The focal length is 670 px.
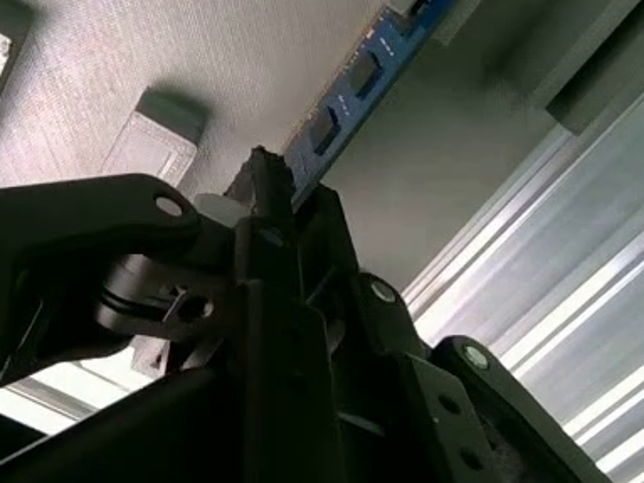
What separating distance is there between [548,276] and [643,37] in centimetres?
8.3

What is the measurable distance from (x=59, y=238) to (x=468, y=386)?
0.240 feet

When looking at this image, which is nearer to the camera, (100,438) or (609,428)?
(100,438)

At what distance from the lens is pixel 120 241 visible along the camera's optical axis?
9.9 cm

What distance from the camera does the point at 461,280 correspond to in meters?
0.201

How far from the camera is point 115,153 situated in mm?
156

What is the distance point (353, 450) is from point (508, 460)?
0.034 m

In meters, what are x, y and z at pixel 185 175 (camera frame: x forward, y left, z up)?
(0.170, 0.035, 0.017)

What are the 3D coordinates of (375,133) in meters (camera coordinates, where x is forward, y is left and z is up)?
(0.169, -0.013, 0.027)

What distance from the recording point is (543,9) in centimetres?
15.3

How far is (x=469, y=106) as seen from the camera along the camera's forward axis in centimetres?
16.8

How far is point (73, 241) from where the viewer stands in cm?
9.1

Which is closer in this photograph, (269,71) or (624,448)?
(269,71)

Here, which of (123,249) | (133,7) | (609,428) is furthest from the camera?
(609,428)

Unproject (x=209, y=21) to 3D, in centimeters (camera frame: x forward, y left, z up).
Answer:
(15.1, 2.6, 5.0)

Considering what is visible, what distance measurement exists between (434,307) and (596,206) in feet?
0.170

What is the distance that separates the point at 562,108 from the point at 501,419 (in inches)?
2.71

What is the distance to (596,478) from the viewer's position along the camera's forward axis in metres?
0.107

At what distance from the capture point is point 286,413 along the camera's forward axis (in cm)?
7.9

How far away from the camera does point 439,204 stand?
18.2 centimetres

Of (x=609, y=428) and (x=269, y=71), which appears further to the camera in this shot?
(x=609, y=428)

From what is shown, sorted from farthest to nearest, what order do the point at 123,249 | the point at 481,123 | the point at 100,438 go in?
1. the point at 481,123
2. the point at 123,249
3. the point at 100,438

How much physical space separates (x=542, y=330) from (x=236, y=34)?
0.129 meters
